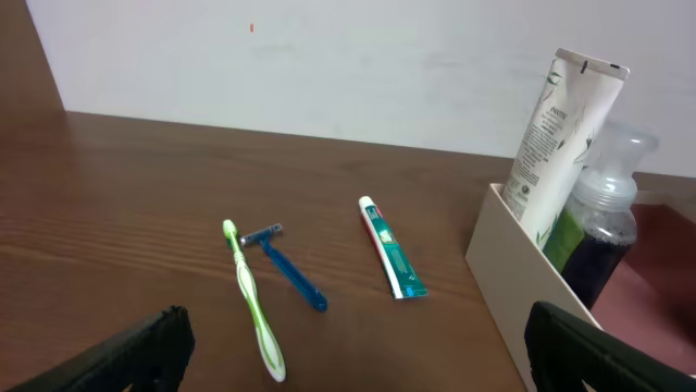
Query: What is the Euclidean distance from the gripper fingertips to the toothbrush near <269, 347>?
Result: 18.7 cm
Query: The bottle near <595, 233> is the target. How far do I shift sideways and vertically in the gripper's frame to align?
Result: Right: 18.8 cm, then down: 7.1 cm
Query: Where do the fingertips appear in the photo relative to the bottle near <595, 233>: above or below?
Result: Below
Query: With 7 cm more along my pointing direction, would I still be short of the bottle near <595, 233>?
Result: Yes
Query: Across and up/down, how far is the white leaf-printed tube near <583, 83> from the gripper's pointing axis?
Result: Right: 16.4 cm, then up: 3.5 cm
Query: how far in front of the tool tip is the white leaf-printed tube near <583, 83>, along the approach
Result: 18.6 cm
